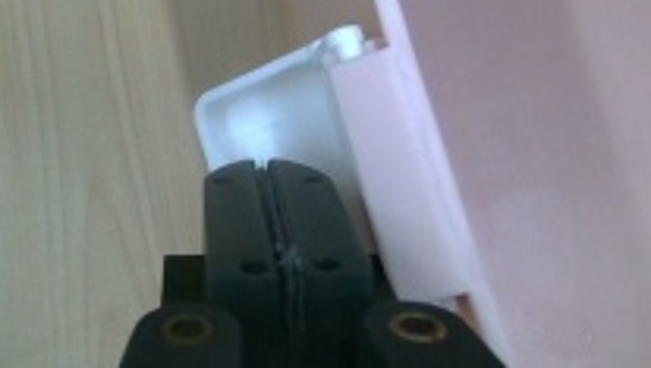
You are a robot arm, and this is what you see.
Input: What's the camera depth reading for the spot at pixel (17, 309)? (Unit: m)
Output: 0.207
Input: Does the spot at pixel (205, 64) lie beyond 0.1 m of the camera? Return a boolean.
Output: True
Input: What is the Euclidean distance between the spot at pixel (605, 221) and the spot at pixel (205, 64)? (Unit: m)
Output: 0.129
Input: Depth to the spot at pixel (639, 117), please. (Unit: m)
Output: 0.220
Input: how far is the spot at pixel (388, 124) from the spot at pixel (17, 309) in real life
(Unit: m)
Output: 0.171
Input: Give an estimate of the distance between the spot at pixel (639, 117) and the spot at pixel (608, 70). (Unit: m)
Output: 0.017
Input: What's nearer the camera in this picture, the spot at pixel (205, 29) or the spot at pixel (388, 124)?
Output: spot at pixel (388, 124)
